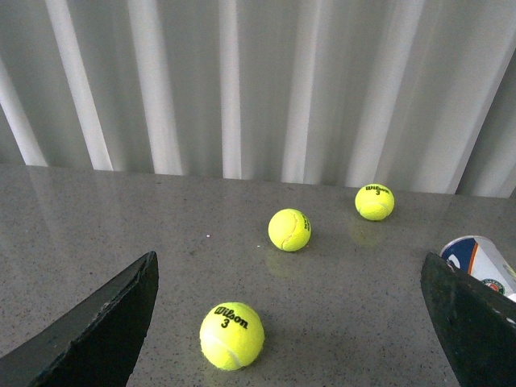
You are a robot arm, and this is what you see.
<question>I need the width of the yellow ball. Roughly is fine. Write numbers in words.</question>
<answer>Seven centimetres</answer>
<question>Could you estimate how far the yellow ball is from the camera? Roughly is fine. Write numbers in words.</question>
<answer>Thirty-two centimetres</answer>
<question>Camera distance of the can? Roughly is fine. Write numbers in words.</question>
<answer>Thirty-five centimetres</answer>
